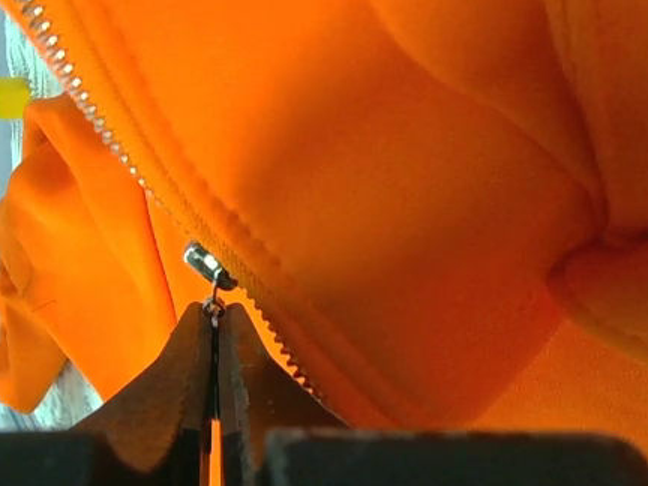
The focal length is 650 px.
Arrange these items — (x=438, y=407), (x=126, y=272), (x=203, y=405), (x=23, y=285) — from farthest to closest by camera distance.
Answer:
(x=23, y=285)
(x=126, y=272)
(x=438, y=407)
(x=203, y=405)

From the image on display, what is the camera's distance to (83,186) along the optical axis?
316 millimetres

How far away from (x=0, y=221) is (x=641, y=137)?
15.48 inches

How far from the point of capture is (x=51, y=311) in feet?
1.32

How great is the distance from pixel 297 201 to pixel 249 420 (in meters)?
0.05

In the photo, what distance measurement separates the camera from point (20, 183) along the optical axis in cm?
37.3

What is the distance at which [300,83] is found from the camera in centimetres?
11.4

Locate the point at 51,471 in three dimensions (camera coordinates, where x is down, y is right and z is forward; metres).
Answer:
(0.012, -0.014, 0.031)

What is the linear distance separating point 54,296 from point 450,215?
1.128 ft

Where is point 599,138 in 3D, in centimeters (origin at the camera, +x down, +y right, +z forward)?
(-1.8, 4.5, 11.6)

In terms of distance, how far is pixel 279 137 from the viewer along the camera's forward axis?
11.4cm

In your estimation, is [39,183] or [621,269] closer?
[621,269]

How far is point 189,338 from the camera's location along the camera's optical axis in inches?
4.48

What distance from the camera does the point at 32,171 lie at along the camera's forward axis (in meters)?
0.37

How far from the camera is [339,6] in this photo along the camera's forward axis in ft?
0.37

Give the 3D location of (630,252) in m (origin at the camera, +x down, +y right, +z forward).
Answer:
(0.002, 0.052, 0.121)

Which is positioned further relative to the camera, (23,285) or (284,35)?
(23,285)

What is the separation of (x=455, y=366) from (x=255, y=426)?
65mm

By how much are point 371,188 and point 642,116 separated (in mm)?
44

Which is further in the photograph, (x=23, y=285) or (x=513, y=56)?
(x=23, y=285)

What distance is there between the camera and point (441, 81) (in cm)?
11.7

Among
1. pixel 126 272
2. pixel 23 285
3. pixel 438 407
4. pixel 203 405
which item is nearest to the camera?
pixel 203 405

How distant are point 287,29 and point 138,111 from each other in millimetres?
29
